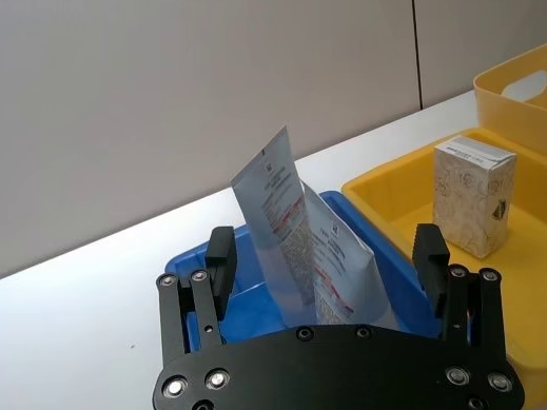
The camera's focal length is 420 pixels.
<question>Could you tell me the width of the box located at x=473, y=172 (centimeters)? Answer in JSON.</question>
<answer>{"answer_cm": 6.5}</answer>
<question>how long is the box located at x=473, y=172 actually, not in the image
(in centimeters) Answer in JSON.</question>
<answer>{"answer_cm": 10.1}</answer>
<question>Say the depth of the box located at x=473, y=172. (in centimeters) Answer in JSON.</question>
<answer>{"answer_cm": 33.7}</answer>
